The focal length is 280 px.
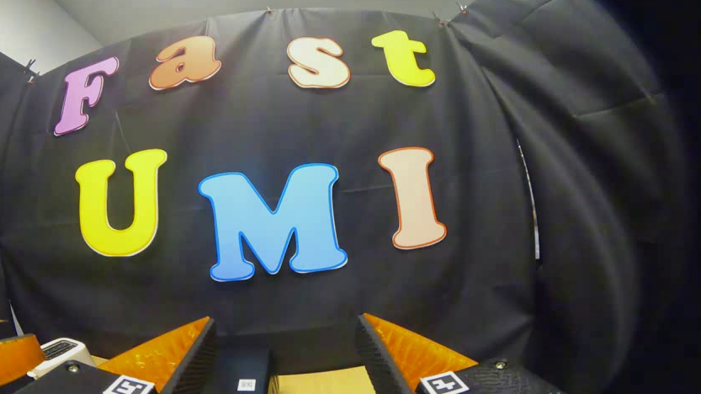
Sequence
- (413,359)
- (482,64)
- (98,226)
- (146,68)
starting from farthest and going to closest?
1. (482,64)
2. (146,68)
3. (98,226)
4. (413,359)

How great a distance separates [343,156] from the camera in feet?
2.219

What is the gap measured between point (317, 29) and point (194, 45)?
39.6 centimetres

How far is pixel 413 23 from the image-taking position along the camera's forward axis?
0.846 m

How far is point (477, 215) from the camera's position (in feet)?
2.403

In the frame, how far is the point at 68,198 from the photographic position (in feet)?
1.438

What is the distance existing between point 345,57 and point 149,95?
592 mm

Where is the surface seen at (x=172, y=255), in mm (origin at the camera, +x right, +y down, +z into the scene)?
(-421, 161, 527)

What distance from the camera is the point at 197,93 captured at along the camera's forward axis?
0.580m

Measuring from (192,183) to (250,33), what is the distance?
56.7 centimetres

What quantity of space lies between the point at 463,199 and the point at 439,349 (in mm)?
712

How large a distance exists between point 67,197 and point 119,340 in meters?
0.507

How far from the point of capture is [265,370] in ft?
1.227

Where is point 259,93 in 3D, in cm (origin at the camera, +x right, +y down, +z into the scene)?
(-22.4, -31.4, 63.4)

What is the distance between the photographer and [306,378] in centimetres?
55.5

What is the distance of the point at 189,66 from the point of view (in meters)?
0.581

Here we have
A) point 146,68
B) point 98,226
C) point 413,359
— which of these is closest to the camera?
point 413,359

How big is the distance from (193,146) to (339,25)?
670 mm

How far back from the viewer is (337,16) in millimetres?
756

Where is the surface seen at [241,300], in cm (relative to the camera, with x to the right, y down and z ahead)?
(-25.3, 28.8, 56.5)

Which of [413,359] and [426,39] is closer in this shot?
[413,359]

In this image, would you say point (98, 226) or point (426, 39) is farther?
point (426, 39)

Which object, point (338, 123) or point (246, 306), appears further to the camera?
point (338, 123)
